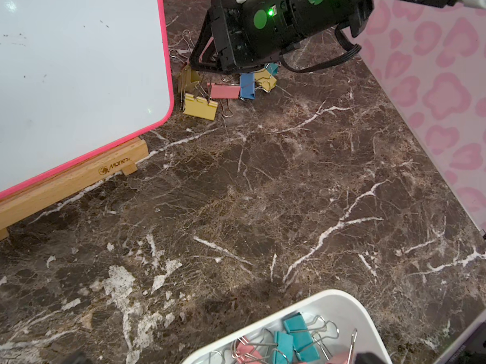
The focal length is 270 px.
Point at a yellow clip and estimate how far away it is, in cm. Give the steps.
Location: (200, 108)
Opposite edges: (184, 102), (216, 111)
Size in pixels = √((216 - 184)² + (111 - 102)²) = 33 px
True size ≈ 4.9 cm
Distance = focal length · true size / size in pixels = 270 · 4.9 / 33 = 40.1 cm
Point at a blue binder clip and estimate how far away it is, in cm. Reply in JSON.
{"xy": [284, 340], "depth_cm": 31.6}
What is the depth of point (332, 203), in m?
0.44
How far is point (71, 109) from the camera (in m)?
0.26
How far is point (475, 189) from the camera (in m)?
0.59
